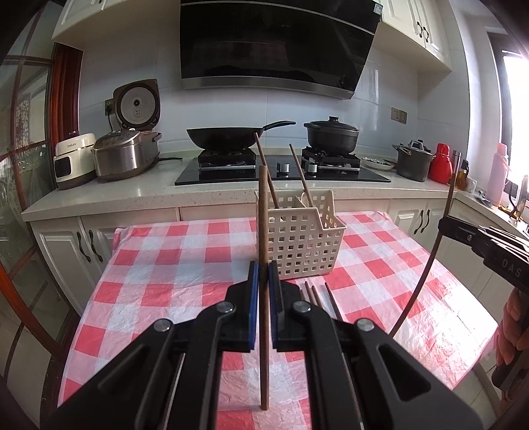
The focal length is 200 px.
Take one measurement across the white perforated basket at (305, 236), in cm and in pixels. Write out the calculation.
Actual size ≈ 15.1 cm
Edges: (305, 195), (307, 276)
Apparent size = √((307 − 305)² + (276 − 195)²) = 81 px
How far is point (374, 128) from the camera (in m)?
1.141
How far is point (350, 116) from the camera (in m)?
1.083
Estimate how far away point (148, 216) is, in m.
0.530
